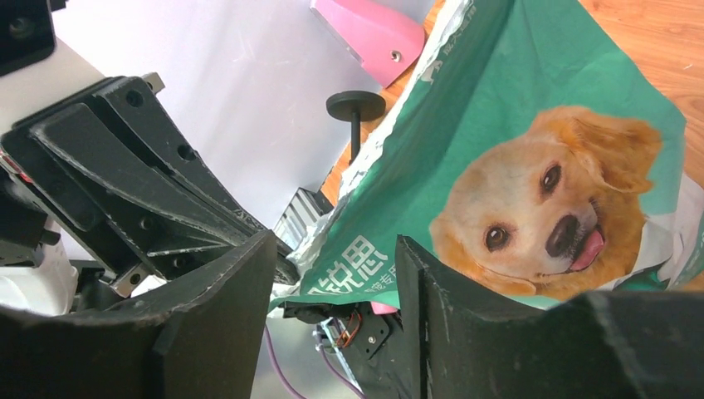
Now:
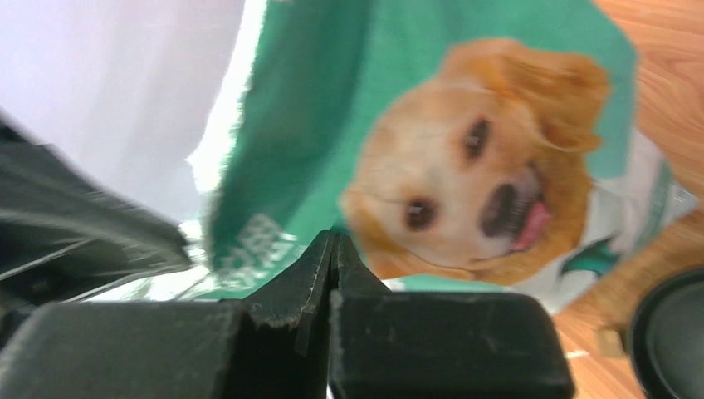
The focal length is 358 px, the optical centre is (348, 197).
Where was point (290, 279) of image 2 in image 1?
on the gripper
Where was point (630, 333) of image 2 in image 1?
hidden
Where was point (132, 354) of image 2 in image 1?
on the gripper
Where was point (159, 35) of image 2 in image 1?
[241, 67]
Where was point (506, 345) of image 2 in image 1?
on the gripper
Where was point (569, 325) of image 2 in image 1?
hidden
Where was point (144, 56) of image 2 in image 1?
[226, 84]
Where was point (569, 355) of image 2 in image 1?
hidden
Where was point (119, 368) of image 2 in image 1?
on the gripper
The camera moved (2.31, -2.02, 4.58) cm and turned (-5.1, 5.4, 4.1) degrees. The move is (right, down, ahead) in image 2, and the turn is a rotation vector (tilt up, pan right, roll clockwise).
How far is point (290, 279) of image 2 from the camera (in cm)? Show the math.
Same point in image 1: it moves with the camera, so can't triangulate
Depth by eye ≈ 9.2 cm
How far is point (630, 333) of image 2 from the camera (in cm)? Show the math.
Same point in image 1: hidden, so can't triangulate
Depth by eye ≈ 26.5 cm
